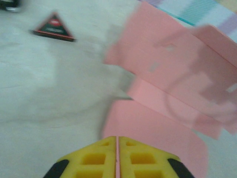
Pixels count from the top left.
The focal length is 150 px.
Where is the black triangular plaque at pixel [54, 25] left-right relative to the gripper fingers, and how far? 10.6 centimeters to the left.
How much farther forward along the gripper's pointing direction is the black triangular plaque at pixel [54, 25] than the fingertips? Around 20.2 centimeters.
